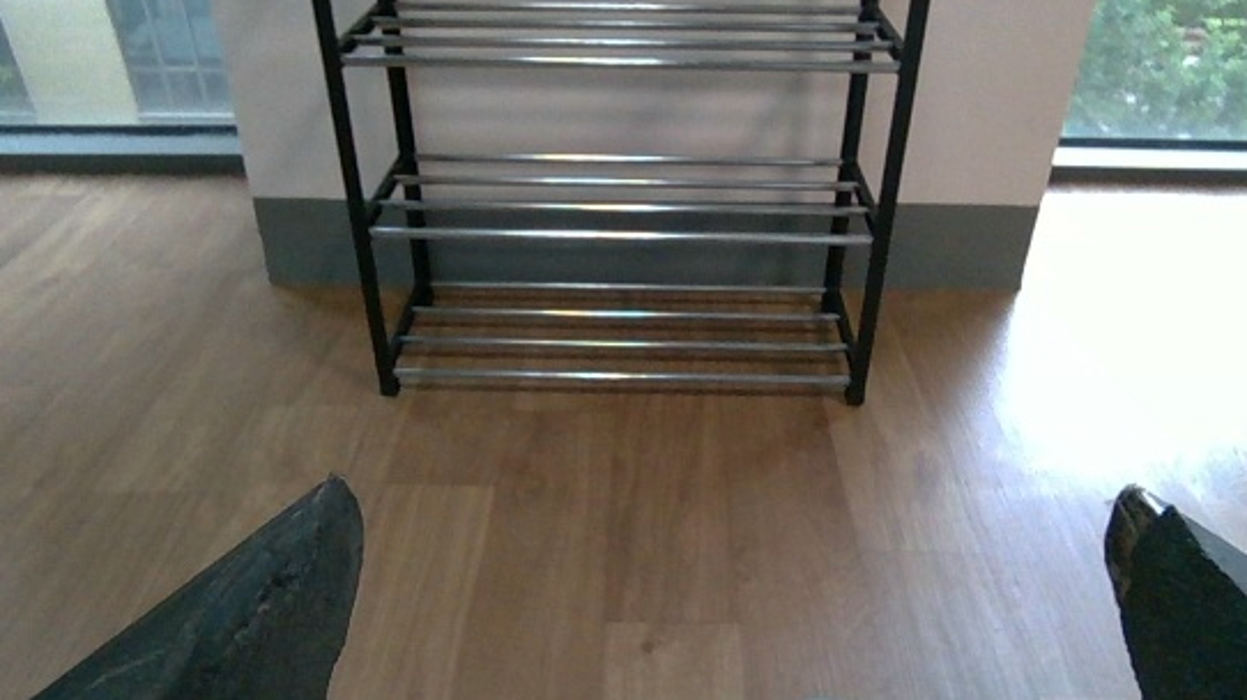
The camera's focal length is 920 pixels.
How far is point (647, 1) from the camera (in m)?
0.934
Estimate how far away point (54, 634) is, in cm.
68.5
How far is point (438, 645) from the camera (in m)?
0.687
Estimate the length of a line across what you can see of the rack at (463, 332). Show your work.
Physical size ≈ 48.9 cm
Edge pixels: (325, 77), (916, 77)
Size in the image = 916 - 325 = 591 px
